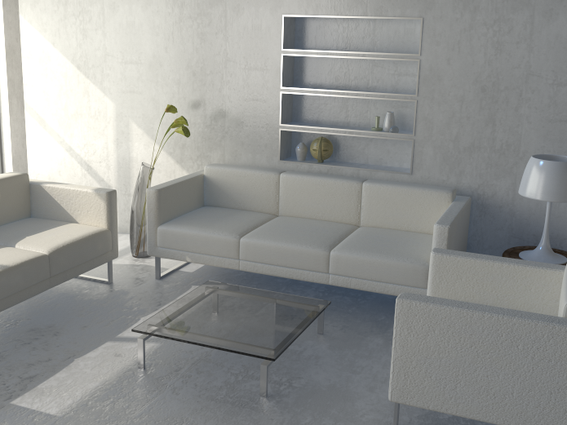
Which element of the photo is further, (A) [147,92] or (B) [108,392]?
(A) [147,92]

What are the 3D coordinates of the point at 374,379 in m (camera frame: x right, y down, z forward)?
(0.43, 0.78, 3.38)

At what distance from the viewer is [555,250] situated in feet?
14.1

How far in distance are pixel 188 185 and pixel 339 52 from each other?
1.32 meters

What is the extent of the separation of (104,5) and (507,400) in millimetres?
4028

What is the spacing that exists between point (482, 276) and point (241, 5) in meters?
2.62

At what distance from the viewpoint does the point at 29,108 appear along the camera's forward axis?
18.9ft

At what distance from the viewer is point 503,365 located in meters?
2.66

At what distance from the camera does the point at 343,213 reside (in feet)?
15.3

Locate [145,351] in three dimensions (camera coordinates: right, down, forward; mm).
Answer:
(-687, 691, 3604)

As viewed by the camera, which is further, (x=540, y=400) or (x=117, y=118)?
(x=117, y=118)

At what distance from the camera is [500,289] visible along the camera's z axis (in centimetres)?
327

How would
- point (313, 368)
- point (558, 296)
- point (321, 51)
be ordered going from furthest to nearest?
point (321, 51)
point (313, 368)
point (558, 296)

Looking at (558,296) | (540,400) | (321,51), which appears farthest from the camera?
(321,51)

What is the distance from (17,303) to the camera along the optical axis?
3.75 m

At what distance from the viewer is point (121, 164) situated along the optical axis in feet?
18.2

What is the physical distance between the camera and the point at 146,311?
411 centimetres

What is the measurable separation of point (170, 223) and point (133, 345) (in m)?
1.08

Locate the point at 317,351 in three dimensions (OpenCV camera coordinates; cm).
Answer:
(17, 70, 366)

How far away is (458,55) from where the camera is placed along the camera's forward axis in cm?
442

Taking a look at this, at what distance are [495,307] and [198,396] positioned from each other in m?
1.34

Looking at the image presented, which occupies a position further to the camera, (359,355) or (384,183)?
(384,183)

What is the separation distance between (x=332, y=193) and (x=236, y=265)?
0.80 metres
